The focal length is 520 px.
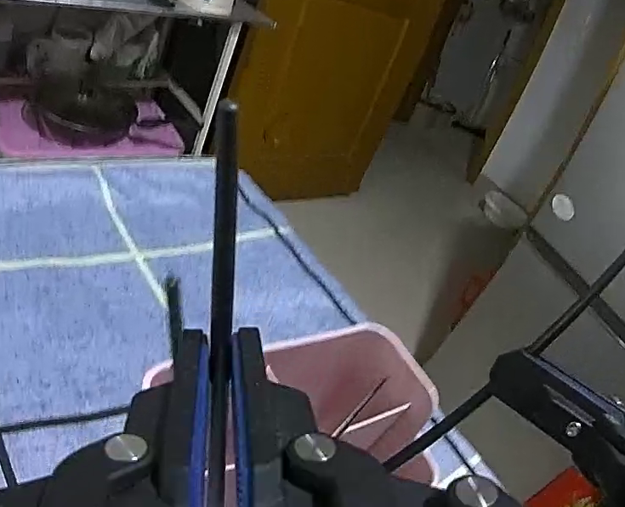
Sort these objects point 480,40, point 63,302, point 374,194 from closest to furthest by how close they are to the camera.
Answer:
1. point 63,302
2. point 374,194
3. point 480,40

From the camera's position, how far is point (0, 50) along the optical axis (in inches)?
46.57

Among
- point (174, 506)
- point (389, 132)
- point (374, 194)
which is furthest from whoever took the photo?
point (389, 132)

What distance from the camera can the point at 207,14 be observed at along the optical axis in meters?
1.16

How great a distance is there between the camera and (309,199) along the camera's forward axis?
7.005 ft

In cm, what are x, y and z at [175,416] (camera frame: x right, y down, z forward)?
(-2.3, 2.9, 8.8)

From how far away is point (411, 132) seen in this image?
11.123 ft

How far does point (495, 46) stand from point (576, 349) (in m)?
3.31

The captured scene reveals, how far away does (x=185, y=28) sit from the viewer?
153.3cm

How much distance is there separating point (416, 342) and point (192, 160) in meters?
1.26

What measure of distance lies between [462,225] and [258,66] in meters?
1.46

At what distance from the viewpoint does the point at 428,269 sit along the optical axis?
210.0cm

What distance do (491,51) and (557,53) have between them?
1235 mm

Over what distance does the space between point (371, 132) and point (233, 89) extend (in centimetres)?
74.6

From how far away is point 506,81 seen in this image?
378.2 cm

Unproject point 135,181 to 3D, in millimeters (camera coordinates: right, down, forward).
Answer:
(-191, -78, 540)

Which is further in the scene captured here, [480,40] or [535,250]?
[480,40]

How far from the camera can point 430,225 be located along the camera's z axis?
2435mm

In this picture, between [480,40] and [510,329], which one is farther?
[480,40]

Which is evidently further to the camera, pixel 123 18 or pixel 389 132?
pixel 389 132

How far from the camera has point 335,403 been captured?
1.054 feet

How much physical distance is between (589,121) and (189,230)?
94.8 centimetres

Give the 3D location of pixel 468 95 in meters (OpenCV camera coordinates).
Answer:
(1.267, -1.201, 3.867)
